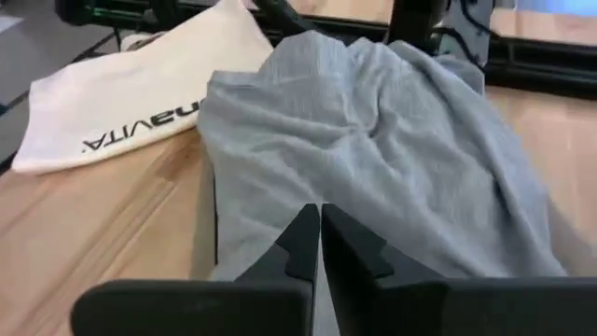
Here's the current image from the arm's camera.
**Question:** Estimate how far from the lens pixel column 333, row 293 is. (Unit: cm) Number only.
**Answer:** 8.7

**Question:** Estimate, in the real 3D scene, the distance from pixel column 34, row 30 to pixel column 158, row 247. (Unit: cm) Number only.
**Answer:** 339.3

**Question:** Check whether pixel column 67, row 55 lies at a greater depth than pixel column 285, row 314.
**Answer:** yes

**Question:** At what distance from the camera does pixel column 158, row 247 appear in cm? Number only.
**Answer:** 25.2

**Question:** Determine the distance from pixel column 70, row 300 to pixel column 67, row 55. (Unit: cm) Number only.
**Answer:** 270.6

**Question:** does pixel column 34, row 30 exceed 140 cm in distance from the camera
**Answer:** yes

